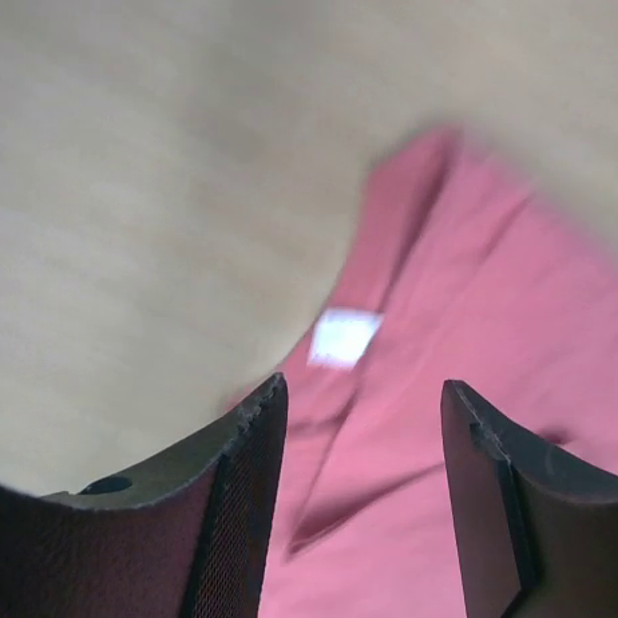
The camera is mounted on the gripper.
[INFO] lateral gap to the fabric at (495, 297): Right 70 mm
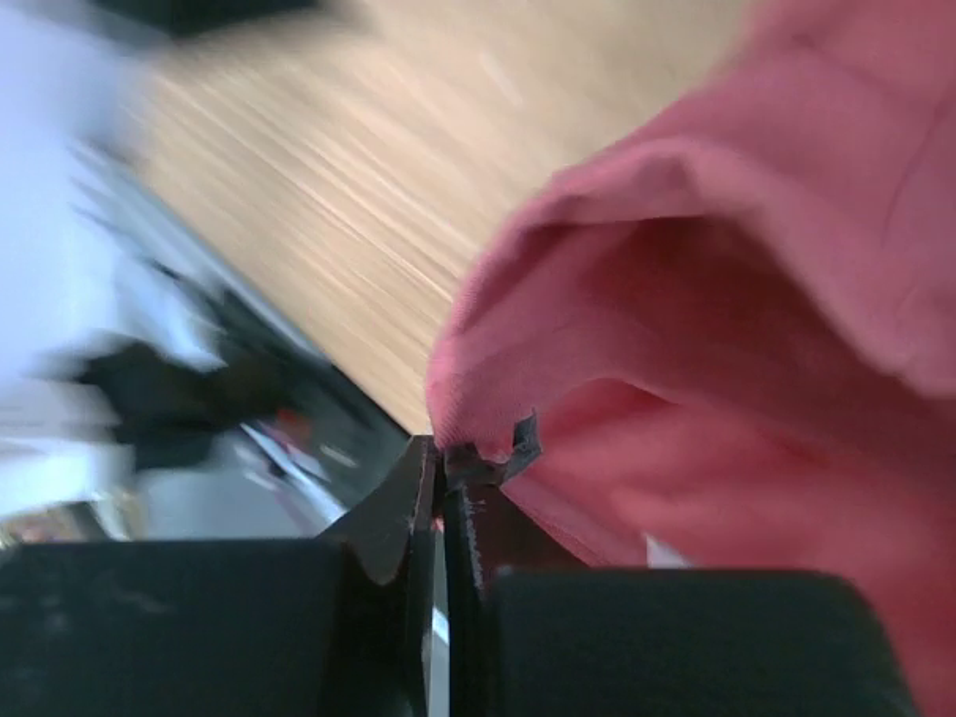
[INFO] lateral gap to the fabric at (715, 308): Right 104 mm
